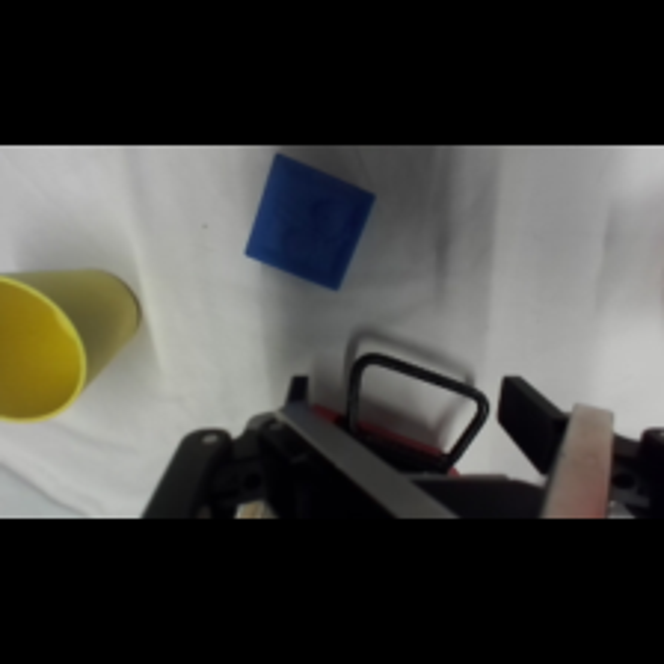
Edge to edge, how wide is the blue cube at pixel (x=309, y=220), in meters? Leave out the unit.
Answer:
0.056
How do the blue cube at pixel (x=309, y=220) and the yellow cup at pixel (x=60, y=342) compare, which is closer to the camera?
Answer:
blue cube
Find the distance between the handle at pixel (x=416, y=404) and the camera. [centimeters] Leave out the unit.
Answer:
28.6
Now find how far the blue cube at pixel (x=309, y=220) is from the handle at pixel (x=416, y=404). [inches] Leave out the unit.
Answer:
6.6
